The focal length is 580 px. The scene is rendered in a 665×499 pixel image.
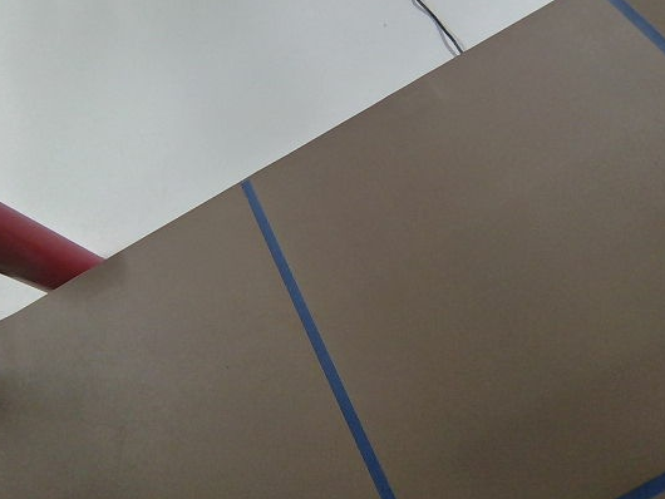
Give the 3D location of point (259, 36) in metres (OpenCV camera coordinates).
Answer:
(-0.102, -0.297, 0.809)

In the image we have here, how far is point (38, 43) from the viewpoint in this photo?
3.102 feet

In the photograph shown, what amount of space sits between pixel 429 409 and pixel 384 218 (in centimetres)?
17.2

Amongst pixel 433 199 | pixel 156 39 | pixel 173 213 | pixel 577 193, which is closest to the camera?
pixel 577 193

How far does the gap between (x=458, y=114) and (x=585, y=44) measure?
13.5 centimetres

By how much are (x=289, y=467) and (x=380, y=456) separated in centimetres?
7.6

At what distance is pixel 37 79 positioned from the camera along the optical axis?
35.91 inches

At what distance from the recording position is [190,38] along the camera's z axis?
0.848 metres

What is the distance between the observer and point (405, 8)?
748 millimetres

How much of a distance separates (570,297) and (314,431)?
0.232 m

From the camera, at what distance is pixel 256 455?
0.486 metres

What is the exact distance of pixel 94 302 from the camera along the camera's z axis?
1.939 feet

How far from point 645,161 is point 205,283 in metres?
0.407

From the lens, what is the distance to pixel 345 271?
1.721 ft

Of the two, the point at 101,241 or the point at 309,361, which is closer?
the point at 309,361

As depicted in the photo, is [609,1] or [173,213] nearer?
[609,1]

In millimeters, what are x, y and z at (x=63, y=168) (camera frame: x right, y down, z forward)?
(-377, -114, 826)

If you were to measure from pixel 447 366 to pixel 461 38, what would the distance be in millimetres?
431

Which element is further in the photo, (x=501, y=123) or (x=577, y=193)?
(x=501, y=123)

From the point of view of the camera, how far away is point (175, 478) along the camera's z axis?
500 millimetres

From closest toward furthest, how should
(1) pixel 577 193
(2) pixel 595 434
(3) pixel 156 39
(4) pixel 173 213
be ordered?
(2) pixel 595 434 < (1) pixel 577 193 < (4) pixel 173 213 < (3) pixel 156 39

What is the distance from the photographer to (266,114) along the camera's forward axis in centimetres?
75.5

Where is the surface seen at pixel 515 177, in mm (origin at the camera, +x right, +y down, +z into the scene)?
(161, -64, 509)
